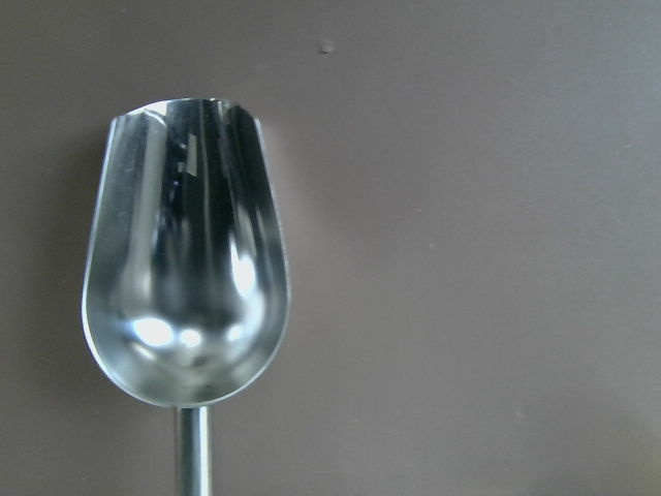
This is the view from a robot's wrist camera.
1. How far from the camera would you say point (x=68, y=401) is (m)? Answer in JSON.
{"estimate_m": 0.274}
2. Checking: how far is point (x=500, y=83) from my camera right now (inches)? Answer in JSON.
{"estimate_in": 9.4}
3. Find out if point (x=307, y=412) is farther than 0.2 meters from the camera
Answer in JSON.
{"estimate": true}
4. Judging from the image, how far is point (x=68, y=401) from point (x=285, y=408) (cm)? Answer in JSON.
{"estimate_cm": 12.5}
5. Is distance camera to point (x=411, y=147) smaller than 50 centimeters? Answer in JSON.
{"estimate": true}
